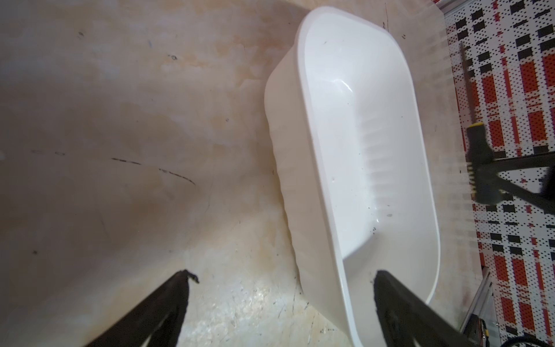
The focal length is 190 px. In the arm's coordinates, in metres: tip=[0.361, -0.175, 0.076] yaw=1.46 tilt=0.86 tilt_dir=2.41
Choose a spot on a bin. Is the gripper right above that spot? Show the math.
Bin: pixel (360, 120)
Where the gripper would land: (232, 257)
Gap right in the picture ≈ 0.149 m
Gap up in the picture ≈ 0.133 m
Picture right, in the arm's axes = (cos(yaw), sin(yaw)) = (cos(1.46), sin(1.46)) = (0.111, 0.994)
Picture up, in the arm's axes = (-sin(yaw), cos(yaw)) = (-0.994, 0.111)
Move = gap right × picture right + gap up × picture up = 0.149 × (0.111, 0.994) + 0.133 × (-0.994, 0.111) = (-0.116, 0.163) m
New position = tip + move = (0.361, -0.175) + (-0.116, 0.163) = (0.245, -0.012) m
Distance to move = √((-0.116)² + 0.163²) = 0.200 m
Lined up (within 0.02 m)? 0.200 ≥ 0.02, so no
